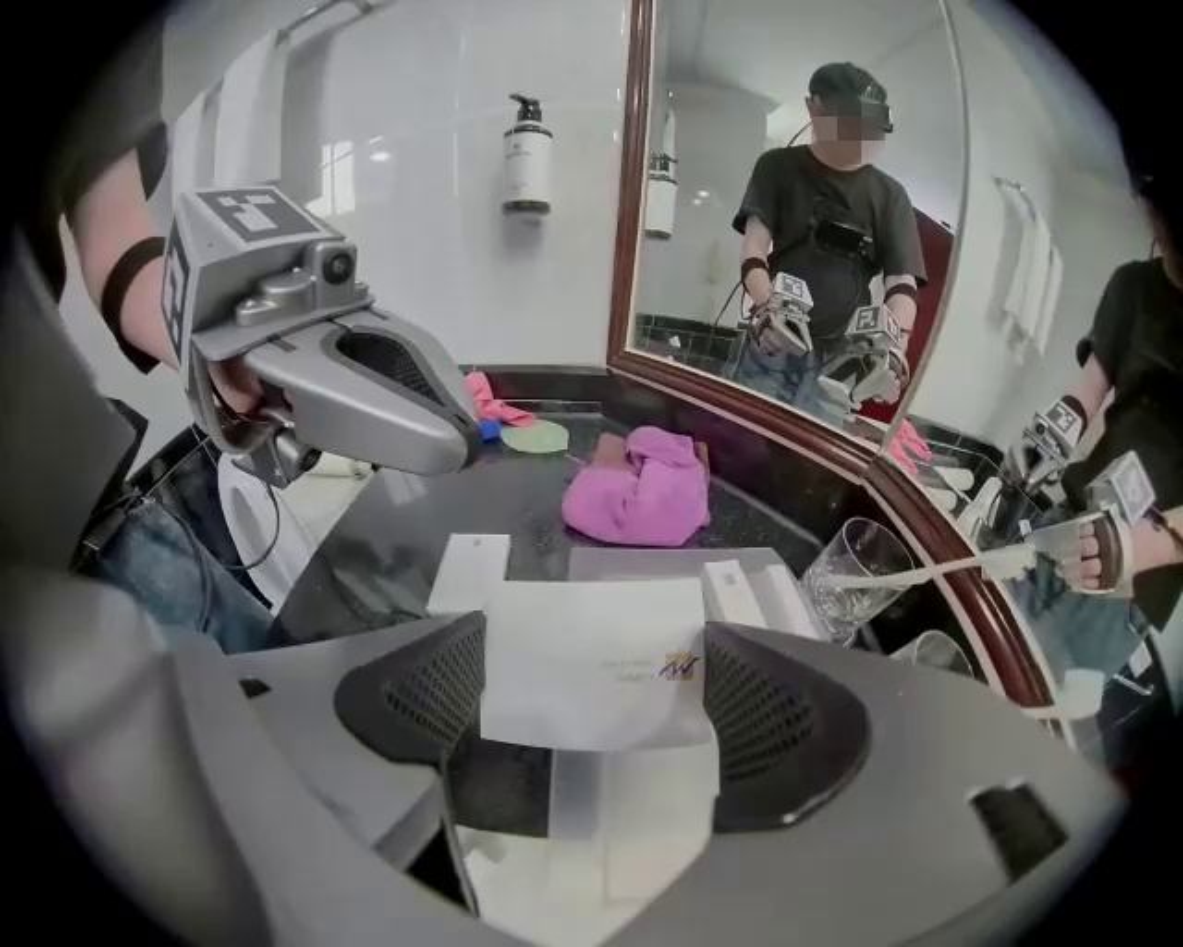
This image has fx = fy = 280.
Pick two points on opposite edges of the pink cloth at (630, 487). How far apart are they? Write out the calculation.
True span ≈ 15.8 cm
Endpoints: (570, 487), (707, 487)
Span in the image = 707 - 570 = 137 px
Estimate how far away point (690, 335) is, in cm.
33.5
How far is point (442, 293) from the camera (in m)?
0.362
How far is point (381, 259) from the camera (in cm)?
31.4
